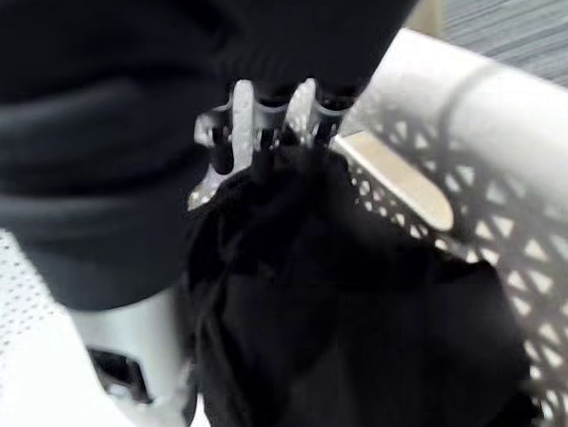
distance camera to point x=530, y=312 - 4.9 in
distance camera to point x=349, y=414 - 4.8 in
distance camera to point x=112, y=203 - 2.2 in
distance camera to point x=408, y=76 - 4.9 in
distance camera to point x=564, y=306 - 4.4 in
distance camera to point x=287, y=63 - 2.8 in
